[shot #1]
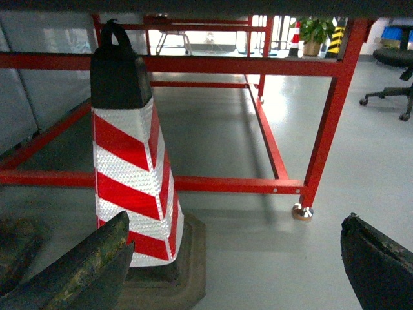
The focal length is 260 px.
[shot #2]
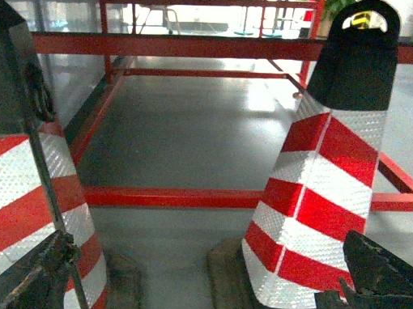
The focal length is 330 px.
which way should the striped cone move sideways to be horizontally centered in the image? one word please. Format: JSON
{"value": "left"}
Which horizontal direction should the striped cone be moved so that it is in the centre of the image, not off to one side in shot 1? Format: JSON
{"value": "right"}
